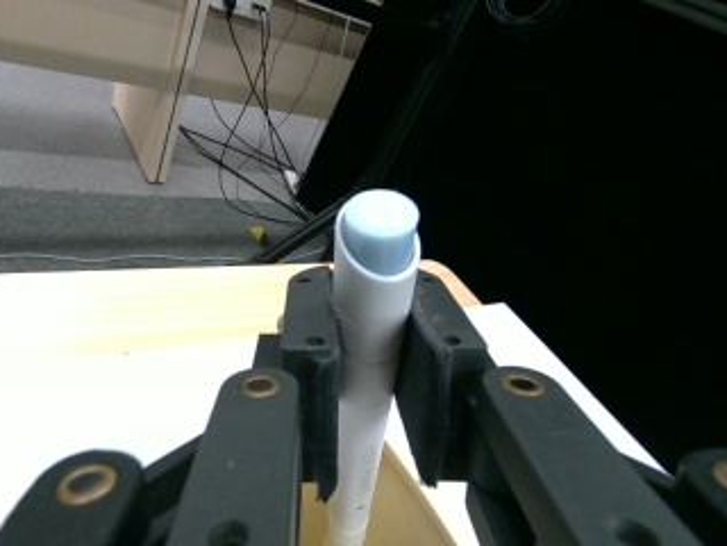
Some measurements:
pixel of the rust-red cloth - not in this picture
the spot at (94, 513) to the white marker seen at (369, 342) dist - 5.4 centimetres
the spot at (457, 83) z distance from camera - 124.1 centimetres
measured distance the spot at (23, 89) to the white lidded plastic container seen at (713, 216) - can't see any white lidded plastic container
